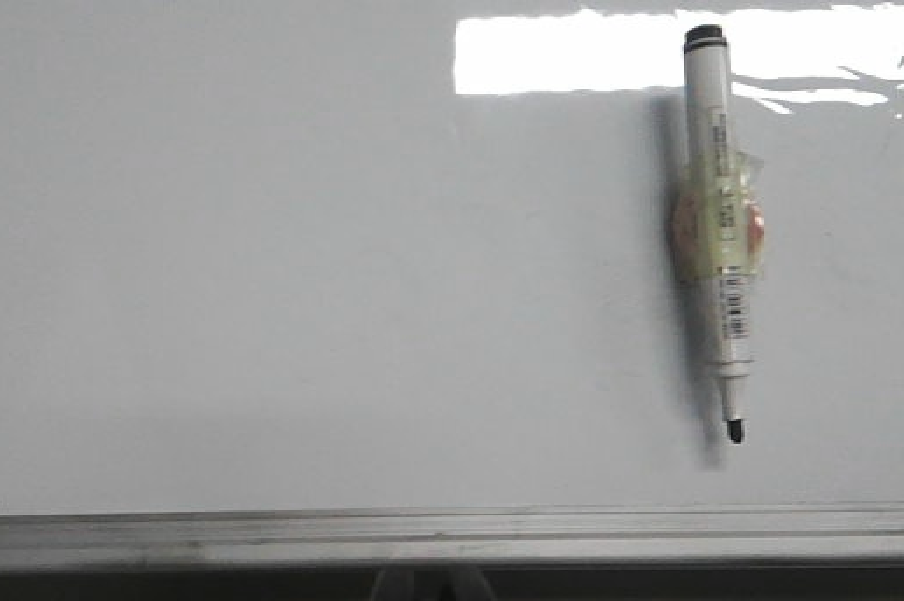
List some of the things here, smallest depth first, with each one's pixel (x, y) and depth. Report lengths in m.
1. white marker pen: [724, 227]; 0.283 m
2. crumpled plastic wrapper: [695, 262]; 0.291 m

